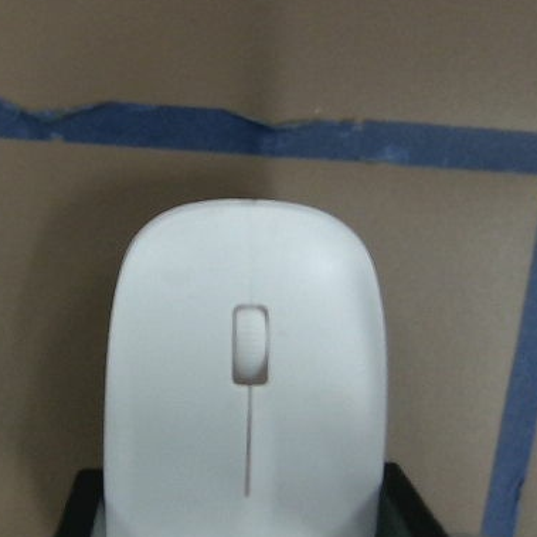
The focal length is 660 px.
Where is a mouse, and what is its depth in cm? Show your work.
Pixel: (245, 449)
Edge pixels: (105, 400), (386, 400)
Size in pixels = 386 - 105 = 281 px
Physical size ≈ 5.8 cm
Depth = focal length × physical size / size in pixels = 660 × 5.8 / 281 = 13.6 cm
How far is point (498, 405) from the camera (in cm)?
17.1
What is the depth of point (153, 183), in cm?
15.4
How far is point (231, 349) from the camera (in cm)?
13.4
